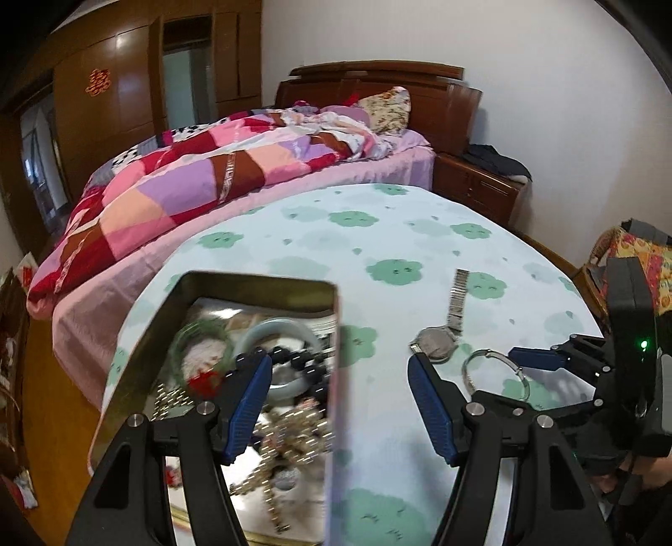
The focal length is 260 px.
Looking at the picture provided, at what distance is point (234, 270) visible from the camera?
28.0 cm

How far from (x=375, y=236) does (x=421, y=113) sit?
148.3 cm

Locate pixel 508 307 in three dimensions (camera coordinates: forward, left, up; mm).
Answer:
(250, -194, -20)

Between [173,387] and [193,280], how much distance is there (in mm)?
101

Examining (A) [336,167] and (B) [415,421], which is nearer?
(B) [415,421]

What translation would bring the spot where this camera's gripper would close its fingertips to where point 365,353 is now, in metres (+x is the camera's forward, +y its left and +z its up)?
(0.084, -0.023, -0.019)

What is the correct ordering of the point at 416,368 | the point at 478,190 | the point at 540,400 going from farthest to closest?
the point at 478,190 > the point at 540,400 > the point at 416,368

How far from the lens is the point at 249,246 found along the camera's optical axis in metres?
0.315

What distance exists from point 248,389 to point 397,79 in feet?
6.451

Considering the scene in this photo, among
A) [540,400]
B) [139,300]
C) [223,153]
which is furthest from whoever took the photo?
[223,153]

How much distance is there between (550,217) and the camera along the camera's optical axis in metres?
1.191

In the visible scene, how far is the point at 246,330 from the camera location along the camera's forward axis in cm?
22.2

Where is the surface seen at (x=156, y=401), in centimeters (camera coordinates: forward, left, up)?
(14.8, 14.0, -8.6)

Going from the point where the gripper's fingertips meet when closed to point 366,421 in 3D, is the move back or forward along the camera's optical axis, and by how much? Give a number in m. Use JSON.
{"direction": "forward", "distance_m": 0.039}

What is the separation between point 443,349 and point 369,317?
7.5cm

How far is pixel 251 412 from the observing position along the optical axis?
0.276 feet

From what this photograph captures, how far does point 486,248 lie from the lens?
325 mm

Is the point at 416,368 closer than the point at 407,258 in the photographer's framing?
Yes

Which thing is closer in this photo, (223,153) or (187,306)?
(187,306)

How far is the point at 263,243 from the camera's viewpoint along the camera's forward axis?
321 mm

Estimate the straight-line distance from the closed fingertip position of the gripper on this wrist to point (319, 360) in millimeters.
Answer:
54

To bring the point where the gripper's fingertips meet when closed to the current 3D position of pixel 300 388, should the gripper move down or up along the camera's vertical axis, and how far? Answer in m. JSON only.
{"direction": "down", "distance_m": 0.035}

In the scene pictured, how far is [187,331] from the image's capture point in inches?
7.73

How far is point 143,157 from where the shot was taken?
2.354 ft

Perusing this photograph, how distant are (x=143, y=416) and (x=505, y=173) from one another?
1.578 metres

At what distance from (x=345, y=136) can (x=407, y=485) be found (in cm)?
127.0

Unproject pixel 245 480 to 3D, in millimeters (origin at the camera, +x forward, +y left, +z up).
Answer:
(126, 61, -125)
